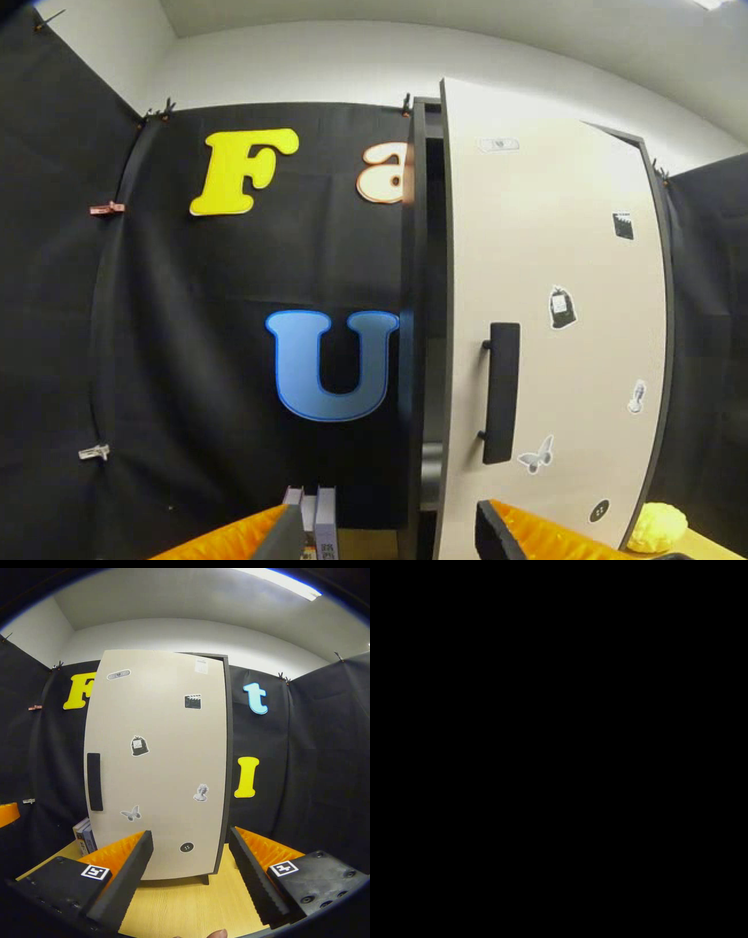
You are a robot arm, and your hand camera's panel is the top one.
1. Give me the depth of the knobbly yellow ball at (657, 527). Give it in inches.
Roughly 17.4 inches from the viewpoint.
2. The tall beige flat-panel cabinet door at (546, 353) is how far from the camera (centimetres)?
The camera is 36.0 centimetres from the tall beige flat-panel cabinet door at (546, 353).
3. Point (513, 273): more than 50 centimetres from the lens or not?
no
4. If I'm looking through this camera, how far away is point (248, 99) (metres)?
0.993 metres.
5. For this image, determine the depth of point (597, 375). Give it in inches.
14.5 inches, roughly.
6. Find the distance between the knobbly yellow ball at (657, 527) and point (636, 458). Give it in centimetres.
Looks like 42.3 centimetres.
